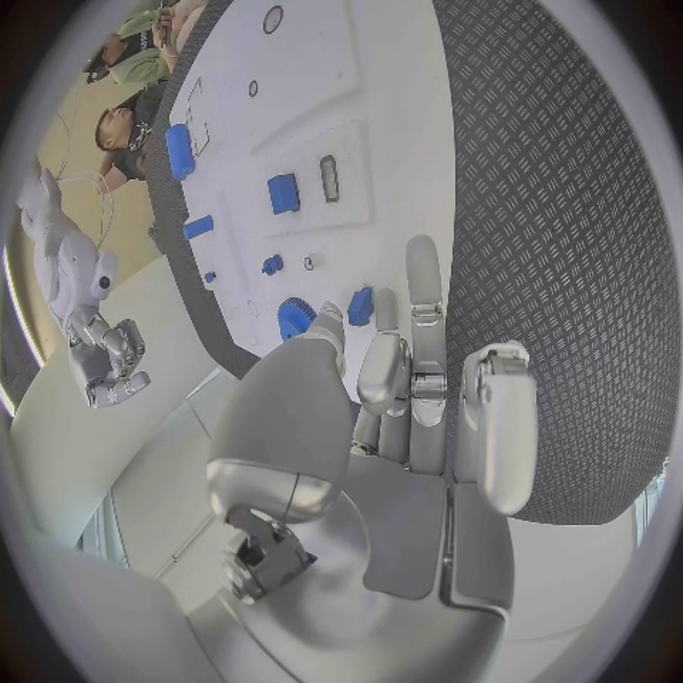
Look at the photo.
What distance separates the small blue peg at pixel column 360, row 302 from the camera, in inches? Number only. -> 5.3
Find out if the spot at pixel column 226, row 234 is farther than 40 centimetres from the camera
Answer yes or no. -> No
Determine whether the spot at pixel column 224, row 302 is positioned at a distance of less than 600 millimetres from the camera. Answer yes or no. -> Yes
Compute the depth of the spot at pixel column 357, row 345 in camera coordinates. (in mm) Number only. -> 178
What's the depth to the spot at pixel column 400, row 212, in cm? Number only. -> 10.2
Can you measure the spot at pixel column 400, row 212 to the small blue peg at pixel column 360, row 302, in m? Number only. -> 0.054
